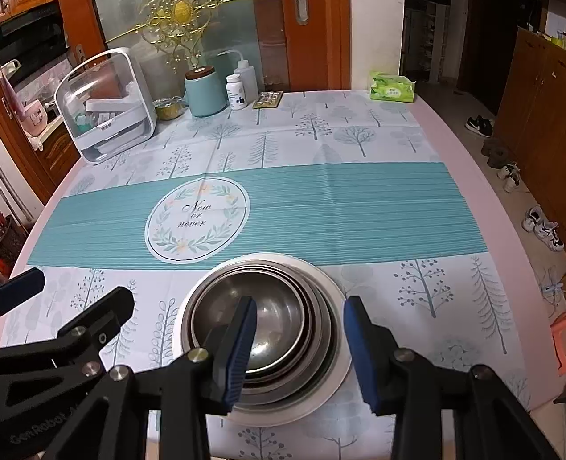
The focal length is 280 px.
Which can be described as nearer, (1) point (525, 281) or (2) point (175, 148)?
(1) point (525, 281)

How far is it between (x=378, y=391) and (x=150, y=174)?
640mm

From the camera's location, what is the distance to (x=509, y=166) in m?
1.385

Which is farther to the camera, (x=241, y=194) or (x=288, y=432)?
(x=241, y=194)

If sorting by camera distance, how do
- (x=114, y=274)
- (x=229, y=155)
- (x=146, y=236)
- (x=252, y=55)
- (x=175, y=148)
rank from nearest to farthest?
(x=114, y=274)
(x=146, y=236)
(x=229, y=155)
(x=175, y=148)
(x=252, y=55)

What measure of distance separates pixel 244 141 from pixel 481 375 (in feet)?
2.046

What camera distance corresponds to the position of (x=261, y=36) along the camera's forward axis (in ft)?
2.230

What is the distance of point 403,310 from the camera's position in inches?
12.56

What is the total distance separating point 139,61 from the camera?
71.3 centimetres

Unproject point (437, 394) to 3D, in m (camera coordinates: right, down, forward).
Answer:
(0.044, 0.048, 0.059)

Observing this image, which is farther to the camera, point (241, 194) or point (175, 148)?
point (175, 148)

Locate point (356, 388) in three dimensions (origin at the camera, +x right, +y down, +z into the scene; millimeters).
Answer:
(82, 182, 266)

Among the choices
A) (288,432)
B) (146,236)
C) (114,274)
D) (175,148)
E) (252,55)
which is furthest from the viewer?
(252,55)

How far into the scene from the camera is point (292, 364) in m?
0.229

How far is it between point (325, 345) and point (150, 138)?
731mm

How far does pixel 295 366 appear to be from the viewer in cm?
23.3

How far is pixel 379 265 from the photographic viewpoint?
0.367 meters

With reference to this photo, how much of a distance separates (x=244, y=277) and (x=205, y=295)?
0.045 meters

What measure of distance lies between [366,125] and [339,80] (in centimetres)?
25.7

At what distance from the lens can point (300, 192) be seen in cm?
47.8

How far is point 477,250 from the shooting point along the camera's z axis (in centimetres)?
35.3

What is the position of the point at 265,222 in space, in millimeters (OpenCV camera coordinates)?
(-28, -13, 443)

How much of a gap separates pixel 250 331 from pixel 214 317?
16.7 cm
